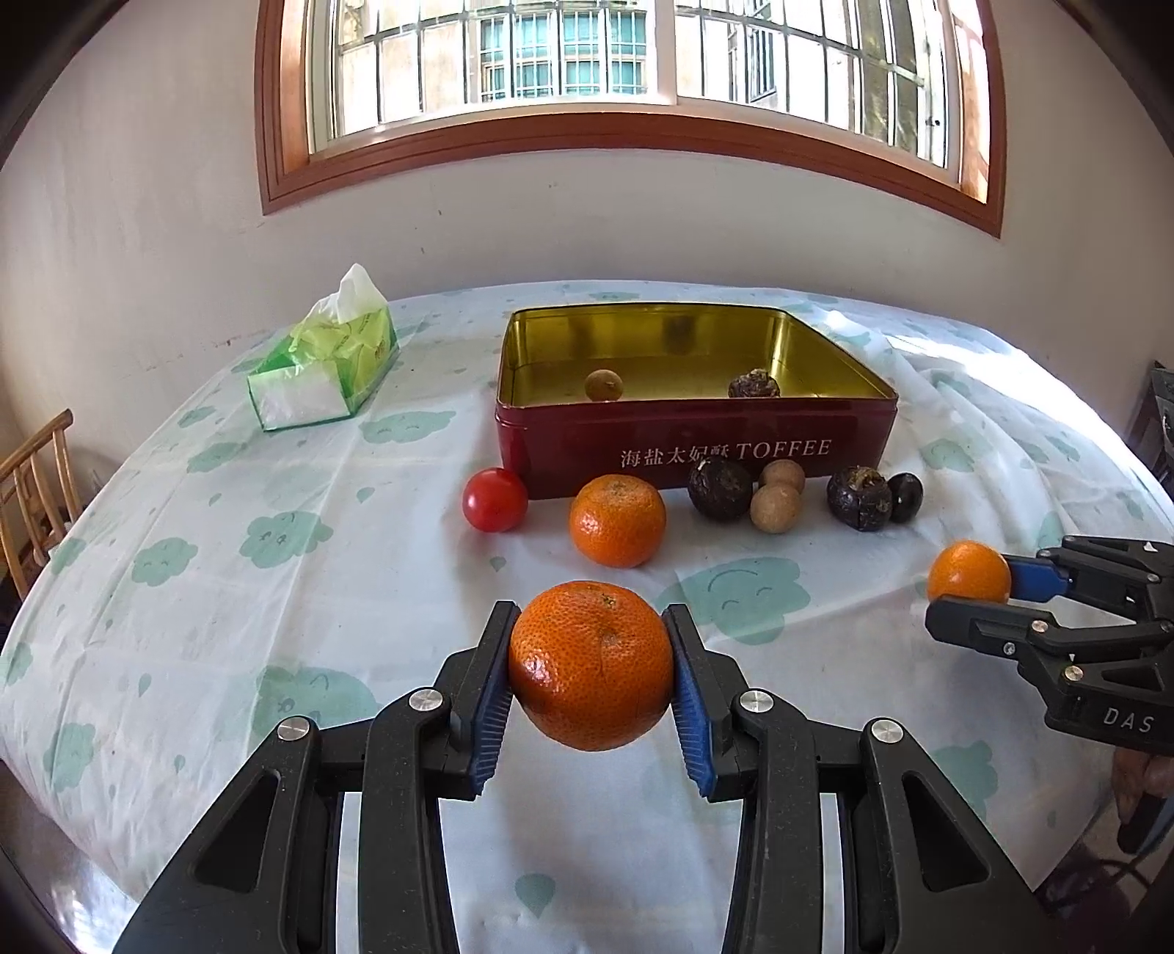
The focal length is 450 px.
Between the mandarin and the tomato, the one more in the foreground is the mandarin.
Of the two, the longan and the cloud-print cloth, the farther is the longan.
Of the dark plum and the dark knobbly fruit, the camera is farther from the dark knobbly fruit.
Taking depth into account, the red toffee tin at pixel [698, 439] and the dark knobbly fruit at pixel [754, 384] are 4 inches apart.
